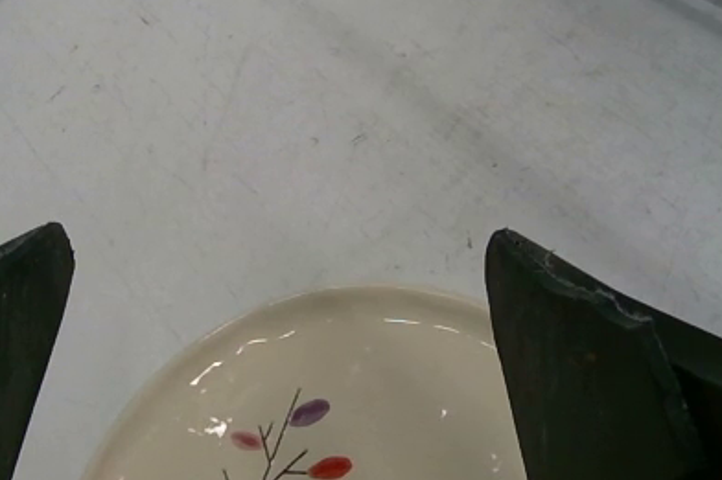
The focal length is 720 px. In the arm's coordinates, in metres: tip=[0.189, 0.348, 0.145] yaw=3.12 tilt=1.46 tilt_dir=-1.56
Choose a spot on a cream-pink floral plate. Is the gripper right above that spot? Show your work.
Cream-pink floral plate: at (325, 451)
Where the gripper would land: (389, 396)
Error right in the picture ≈ -0.024 m
Error up in the picture ≈ -0.017 m
Picture right, in the arm's axes = (cos(yaw), sin(yaw)) = (cos(3.12), sin(3.12)) = (-1.000, 0.022)
Picture up, in the arm's axes = (-sin(yaw), cos(yaw)) = (-0.022, -1.000)
Move = error right · picture right + error up · picture up = -0.024 · (-1.000, 0.022) + (-0.017) · (-0.022, -1.000) = (0.024, 0.016) m
Goal = tip + move = (0.189, 0.348) + (0.024, 0.016) = (0.213, 0.364) m
Distance to move = √(0.024² + 0.016²) = 0.029 m
Lined up (within 0.02 m)? 0.029 ≥ 0.02, so no
